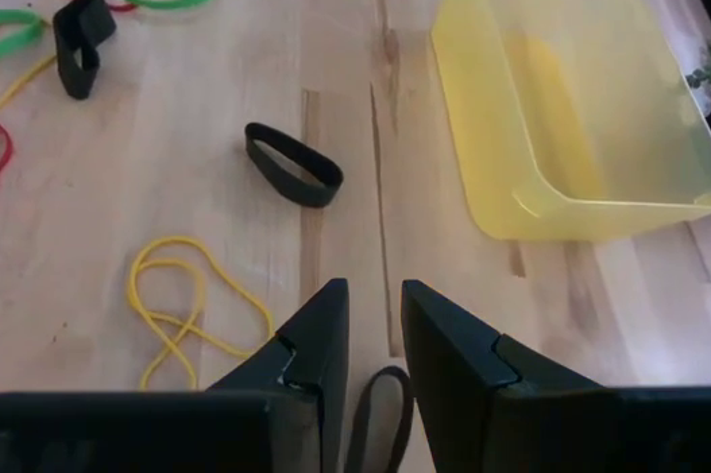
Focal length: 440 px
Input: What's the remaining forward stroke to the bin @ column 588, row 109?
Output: 0.218 m.
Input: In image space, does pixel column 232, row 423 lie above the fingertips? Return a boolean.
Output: False.
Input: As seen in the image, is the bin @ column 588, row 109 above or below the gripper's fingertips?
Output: Above.
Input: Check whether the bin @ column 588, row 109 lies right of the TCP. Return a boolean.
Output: True
